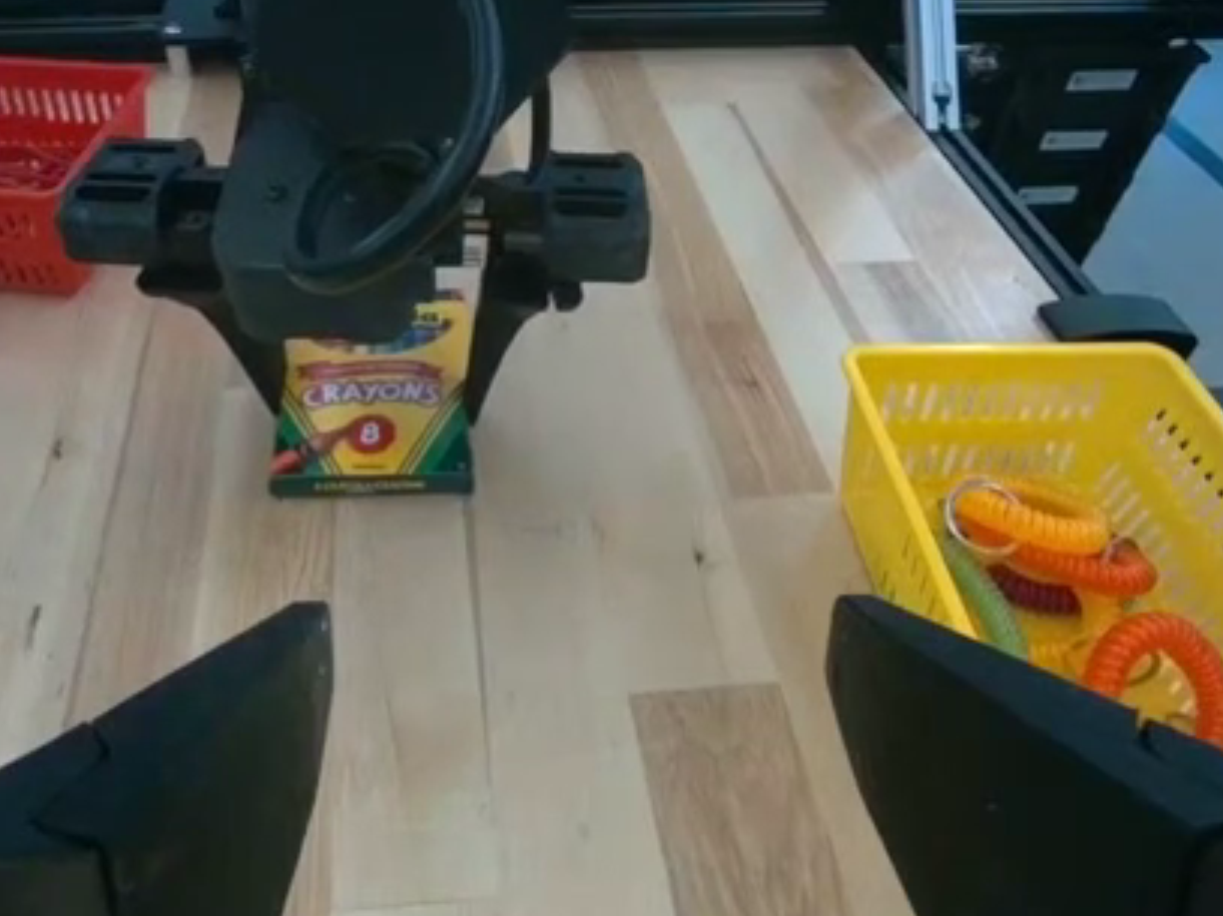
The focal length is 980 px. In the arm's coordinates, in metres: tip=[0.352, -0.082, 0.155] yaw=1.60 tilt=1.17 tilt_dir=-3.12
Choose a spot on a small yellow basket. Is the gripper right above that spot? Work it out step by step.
Small yellow basket: at (1095, 418)
Spot straight below the gripper: below the picture
Offset right in the picture ~ 0.190 m
Offset up in the picture ~ 0.186 m
Picture right, in the arm's axes = (cos(yaw), sin(yaw)) = (cos(1.60), sin(1.60)) = (-0.029, 1.000)
Picture up, in the arm's axes = (-sin(yaw), cos(yaw)) = (-1.000, -0.029)
Move = offset right * picture right + offset up * picture up = 0.190 * (-0.029, 1.000) + 0.186 * (-1.000, -0.029) = (-0.192, 0.185) m
New position = tip + move = (0.352, -0.082) + (-0.192, 0.185) = (0.160, 0.103) m
Distance to move = sqrt((-0.192)**2 + 0.185**2) = 0.267 m
Lined up (within 0.02 m)? 0.267 >= 0.02, so no
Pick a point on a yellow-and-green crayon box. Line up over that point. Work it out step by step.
Yellow-and-green crayon box: at (374, 430)
Spot straight below the gripper: below the picture
Offset right in the picture ~ -0.057 m
Offset up in the picture ~ 0.199 m
Picture right, in the arm's axes = (cos(yaw), sin(yaw)) = (cos(1.60), sin(1.60)) = (-0.029, 1.000)
Picture up, in the arm's axes = (-sin(yaw), cos(yaw)) = (-1.000, -0.029)
Move = offset right * picture right + offset up * picture up = -0.057 * (-0.029, 1.000) + 0.199 * (-1.000, -0.029) = (-0.197, -0.063) m
New position = tip + move = (0.352, -0.082) + (-0.197, -0.063) = (0.155, -0.145) m
Distance to move = sqrt((-0.197)**2 + (-0.063)**2) = 0.207 m
Already lined up (within 0.02 m)? 0.207 >= 0.02, so no
